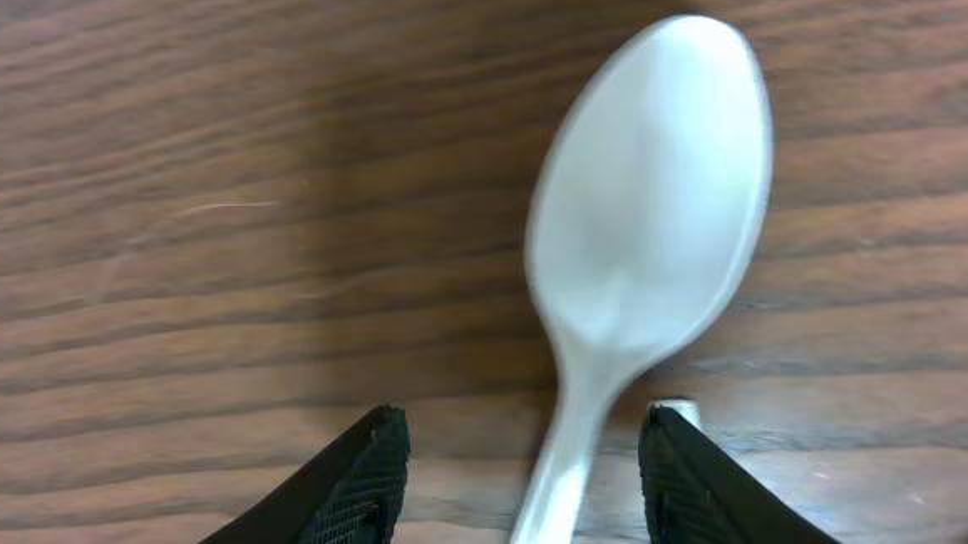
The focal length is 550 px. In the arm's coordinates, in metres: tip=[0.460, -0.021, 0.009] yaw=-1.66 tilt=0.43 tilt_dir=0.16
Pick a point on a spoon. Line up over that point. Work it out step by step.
Spoon: at (652, 191)
Where the gripper would land: (518, 408)
Offset right in the image ~ 0.025 m
Offset up in the image ~ 0.043 m
Image right, in the arm's axes = (cos(yaw), sin(yaw)) = (cos(-1.66), sin(-1.66)) = (-0.089, -0.996)
Image up, in the arm's axes = (-sin(yaw), cos(yaw)) = (0.996, -0.089)
Move = offset right * image right + offset up * image up = 0.025 * (-0.089, -0.996) + 0.043 * (0.996, -0.089) = (0.041, -0.029) m
Goal = tip + move = (0.460, -0.021) + (0.041, -0.029) = (0.501, -0.050) m
Length of the move = sqrt(0.041**2 + (-0.029)**2) = 0.050 m
Lined up before the move (within 0.02 m)? 0.050 >= 0.02, so no
